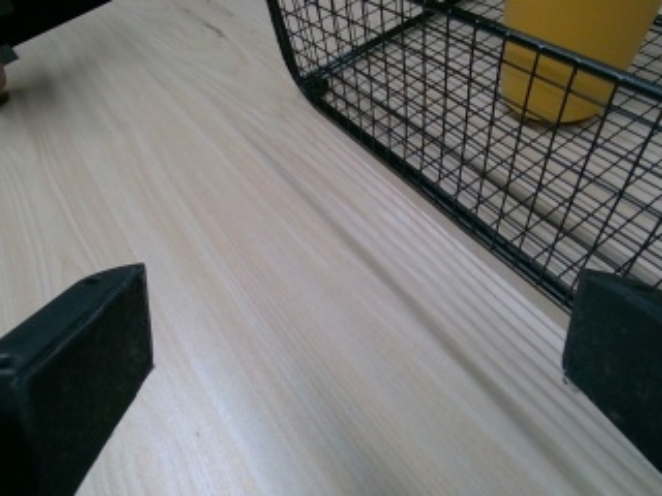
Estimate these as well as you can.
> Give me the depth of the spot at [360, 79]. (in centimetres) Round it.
~32 centimetres
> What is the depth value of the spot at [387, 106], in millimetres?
~291 millimetres
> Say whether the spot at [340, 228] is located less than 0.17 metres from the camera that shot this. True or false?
False
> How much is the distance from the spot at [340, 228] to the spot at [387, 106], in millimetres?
~98 millimetres
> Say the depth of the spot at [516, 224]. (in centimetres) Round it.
~22 centimetres
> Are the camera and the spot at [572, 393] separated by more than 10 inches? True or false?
False
